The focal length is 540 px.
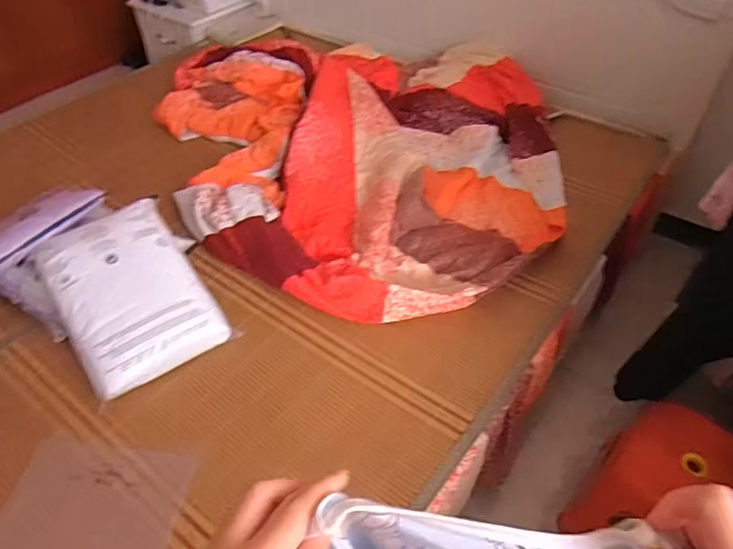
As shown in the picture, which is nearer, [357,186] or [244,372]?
[244,372]

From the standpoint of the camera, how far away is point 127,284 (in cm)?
107.1

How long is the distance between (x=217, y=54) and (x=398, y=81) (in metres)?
0.666

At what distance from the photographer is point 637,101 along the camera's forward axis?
191.5cm

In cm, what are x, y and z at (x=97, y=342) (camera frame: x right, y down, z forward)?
(-51.6, 13.0, 103.5)

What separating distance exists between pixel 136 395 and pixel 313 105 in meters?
0.954

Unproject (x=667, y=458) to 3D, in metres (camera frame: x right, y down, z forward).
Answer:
(0.582, 0.355, 1.042)

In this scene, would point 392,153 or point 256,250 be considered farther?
point 392,153

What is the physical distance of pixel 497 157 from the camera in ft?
5.227

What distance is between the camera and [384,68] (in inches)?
73.78

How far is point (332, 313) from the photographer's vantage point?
3.842 feet

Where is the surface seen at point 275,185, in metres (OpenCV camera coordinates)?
(-0.248, -0.243, 1.468)

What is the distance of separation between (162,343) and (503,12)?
191.8 centimetres

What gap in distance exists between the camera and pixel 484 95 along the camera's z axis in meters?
1.677

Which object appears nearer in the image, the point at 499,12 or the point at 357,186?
the point at 357,186

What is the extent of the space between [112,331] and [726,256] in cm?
112.9

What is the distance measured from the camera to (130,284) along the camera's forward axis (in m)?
1.073

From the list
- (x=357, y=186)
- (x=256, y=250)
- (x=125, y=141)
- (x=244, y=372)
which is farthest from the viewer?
(x=125, y=141)

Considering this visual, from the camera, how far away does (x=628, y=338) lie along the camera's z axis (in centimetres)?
173.4

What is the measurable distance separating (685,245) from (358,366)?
1231 mm

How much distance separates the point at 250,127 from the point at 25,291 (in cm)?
82.7

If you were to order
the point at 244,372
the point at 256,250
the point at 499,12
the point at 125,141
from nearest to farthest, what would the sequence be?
the point at 244,372 < the point at 256,250 < the point at 125,141 < the point at 499,12

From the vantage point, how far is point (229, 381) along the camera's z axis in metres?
1.063
